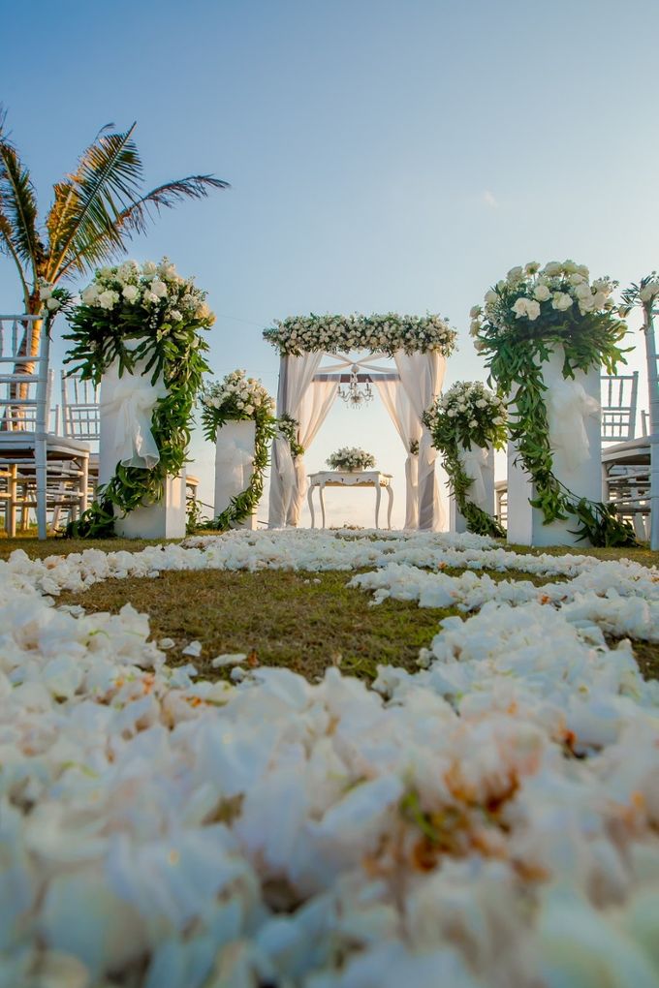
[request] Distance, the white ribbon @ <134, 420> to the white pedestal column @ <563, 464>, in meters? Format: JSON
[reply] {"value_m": 2.49}
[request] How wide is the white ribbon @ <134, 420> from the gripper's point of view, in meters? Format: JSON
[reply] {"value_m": 0.28}
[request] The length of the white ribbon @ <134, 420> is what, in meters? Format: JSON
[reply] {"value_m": 0.52}
